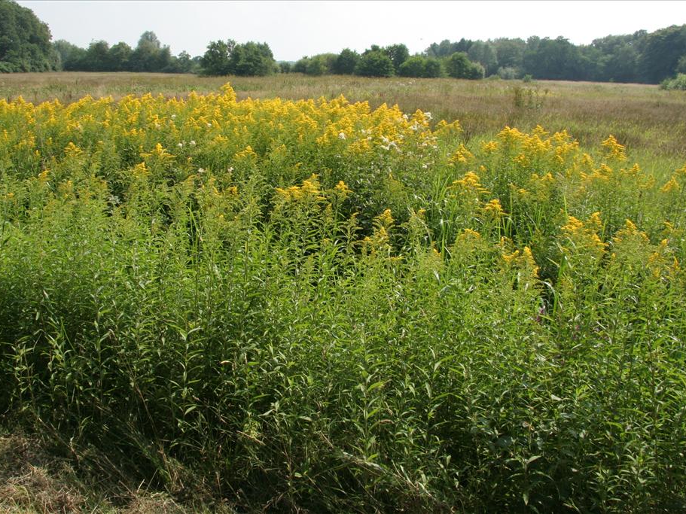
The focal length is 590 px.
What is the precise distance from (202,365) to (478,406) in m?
1.45

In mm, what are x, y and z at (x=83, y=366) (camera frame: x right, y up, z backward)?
(-1461, -618, -3341)

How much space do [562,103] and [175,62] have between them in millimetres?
65372

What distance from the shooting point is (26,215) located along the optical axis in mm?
5576

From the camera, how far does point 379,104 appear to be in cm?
1460

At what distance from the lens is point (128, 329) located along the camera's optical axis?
10.5ft

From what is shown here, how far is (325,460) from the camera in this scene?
2.77 metres

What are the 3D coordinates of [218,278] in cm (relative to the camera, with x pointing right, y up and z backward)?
(-70, -12, -333)

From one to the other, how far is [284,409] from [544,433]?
1.20m

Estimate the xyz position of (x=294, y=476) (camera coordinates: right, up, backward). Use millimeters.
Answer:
(-228, -1025, -2766)

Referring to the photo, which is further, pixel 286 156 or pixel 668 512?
pixel 286 156

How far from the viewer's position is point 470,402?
2.50 meters

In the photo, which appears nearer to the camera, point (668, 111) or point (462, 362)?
point (462, 362)

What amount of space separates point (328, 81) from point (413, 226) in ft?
73.9

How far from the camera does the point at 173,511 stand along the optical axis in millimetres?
2763

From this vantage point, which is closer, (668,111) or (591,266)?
(591,266)

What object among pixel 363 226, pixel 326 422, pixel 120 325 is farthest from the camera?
pixel 363 226

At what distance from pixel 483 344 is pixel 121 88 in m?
22.7

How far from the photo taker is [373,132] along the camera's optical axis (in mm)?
6476

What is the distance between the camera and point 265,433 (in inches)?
115

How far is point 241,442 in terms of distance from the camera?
2.88 meters

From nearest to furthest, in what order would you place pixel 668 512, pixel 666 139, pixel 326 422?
pixel 668 512 → pixel 326 422 → pixel 666 139

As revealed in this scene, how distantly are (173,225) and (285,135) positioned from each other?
309cm
